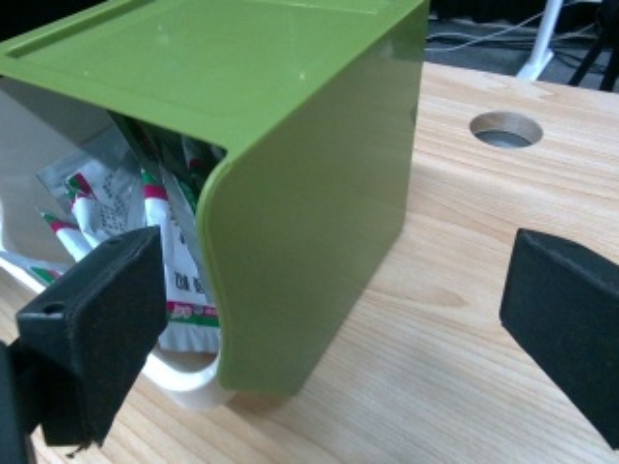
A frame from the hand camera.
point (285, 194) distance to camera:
117mm
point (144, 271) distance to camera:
80mm
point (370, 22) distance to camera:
148mm
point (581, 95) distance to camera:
345mm
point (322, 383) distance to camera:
189mm
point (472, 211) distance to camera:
260mm
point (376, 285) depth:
226mm
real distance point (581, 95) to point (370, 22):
280mm
